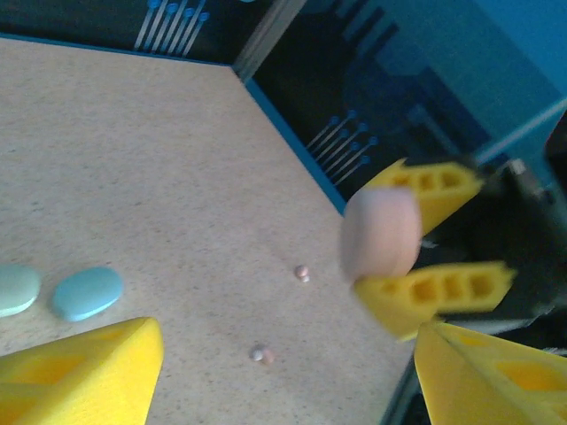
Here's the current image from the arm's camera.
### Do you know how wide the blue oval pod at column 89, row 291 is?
I'd say 4.2 cm.

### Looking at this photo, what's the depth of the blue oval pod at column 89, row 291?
The camera is 31.7 cm from the blue oval pod at column 89, row 291.

